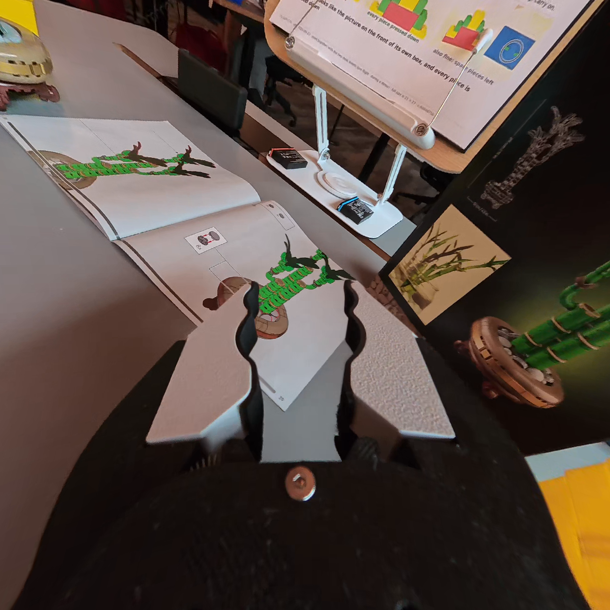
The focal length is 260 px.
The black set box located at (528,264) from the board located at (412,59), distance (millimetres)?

Approx. 246 millimetres

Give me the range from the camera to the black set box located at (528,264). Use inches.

Approx. 6.8 inches

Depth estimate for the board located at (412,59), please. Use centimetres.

Approx. 26.3 centimetres

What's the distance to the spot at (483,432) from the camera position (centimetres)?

Approx. 6.3 centimetres

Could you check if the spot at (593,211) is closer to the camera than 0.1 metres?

Nope

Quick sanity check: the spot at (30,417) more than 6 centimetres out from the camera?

Yep

